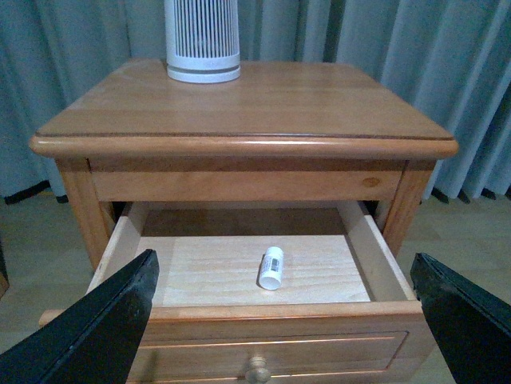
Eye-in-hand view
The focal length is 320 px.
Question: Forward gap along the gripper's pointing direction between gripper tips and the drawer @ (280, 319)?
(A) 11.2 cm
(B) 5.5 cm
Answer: (A) 11.2 cm

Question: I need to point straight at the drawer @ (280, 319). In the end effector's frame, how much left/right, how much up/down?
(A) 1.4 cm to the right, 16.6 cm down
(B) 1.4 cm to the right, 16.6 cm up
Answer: (A) 1.4 cm to the right, 16.6 cm down

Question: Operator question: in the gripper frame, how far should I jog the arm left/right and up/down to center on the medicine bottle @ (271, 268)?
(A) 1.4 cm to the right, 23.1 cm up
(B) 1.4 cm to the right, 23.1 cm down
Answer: (B) 1.4 cm to the right, 23.1 cm down

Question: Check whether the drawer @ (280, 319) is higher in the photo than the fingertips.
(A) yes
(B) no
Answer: (B) no

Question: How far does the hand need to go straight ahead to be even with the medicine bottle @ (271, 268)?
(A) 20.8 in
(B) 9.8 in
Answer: (B) 9.8 in

